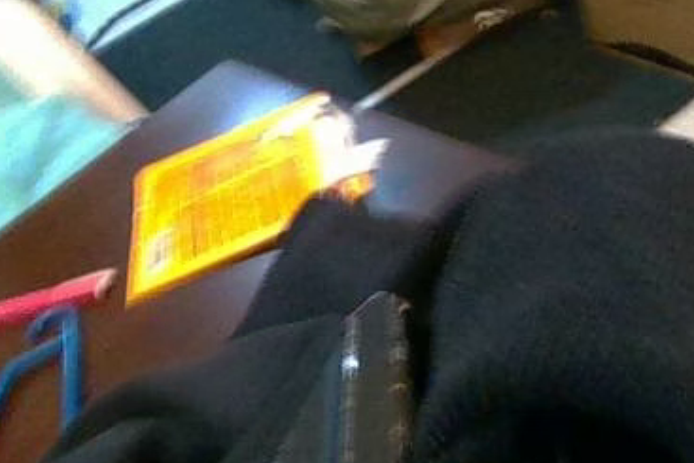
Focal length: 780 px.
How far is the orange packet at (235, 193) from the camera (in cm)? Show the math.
True span ≈ 15.1 cm
Endpoints: (131, 240), (356, 140)
Span in the image = √((356 − 131)² + (240 − 140)²) = 246 px
Distance = focal length × true span ÷ span in the image = 780 × 15.1 ÷ 246 = 47.9 cm
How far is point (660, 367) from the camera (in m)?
0.067
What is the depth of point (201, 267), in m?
0.427
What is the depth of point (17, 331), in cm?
44.5
